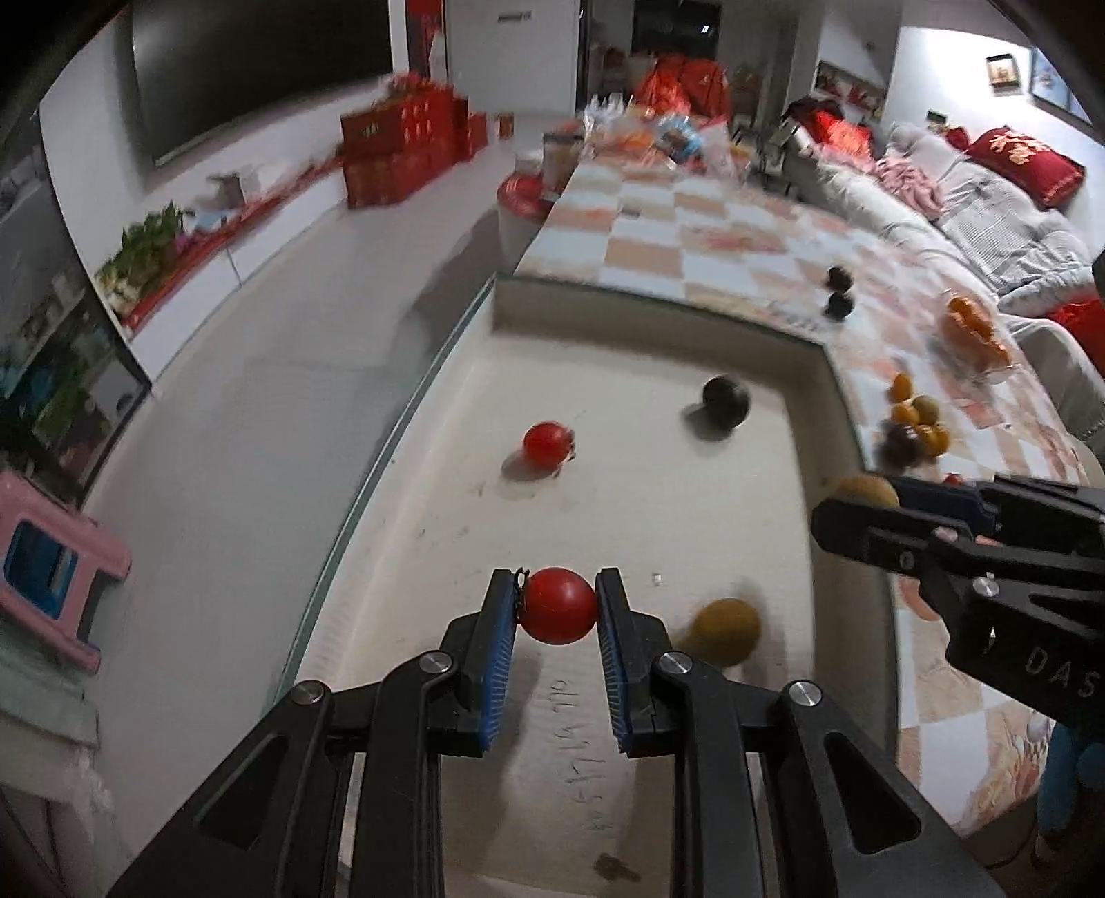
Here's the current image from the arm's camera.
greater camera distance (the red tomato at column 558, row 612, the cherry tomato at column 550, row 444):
The cherry tomato
